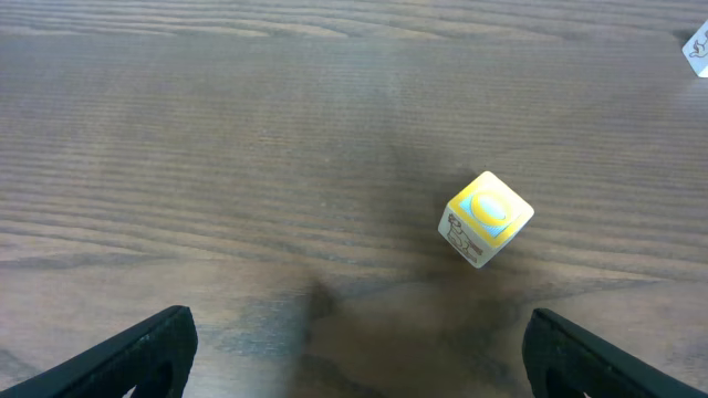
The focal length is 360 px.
(1) Which way is the white block at x=488, y=213, left or right of the gripper jaws?
Options: right | left
Solution: right
